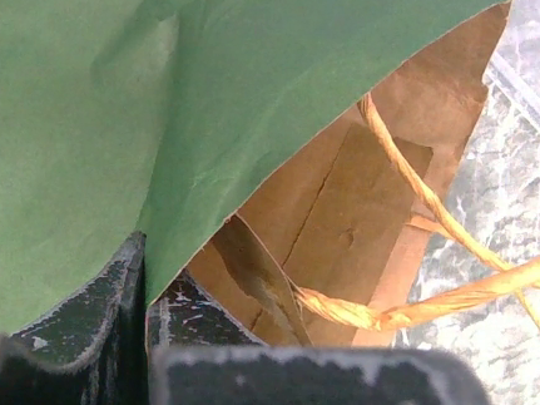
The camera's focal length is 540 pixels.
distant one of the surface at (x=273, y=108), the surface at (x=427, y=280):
The surface at (x=427, y=280)
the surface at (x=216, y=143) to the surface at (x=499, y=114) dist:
29.0cm
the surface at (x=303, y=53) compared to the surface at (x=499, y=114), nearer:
The surface at (x=303, y=53)
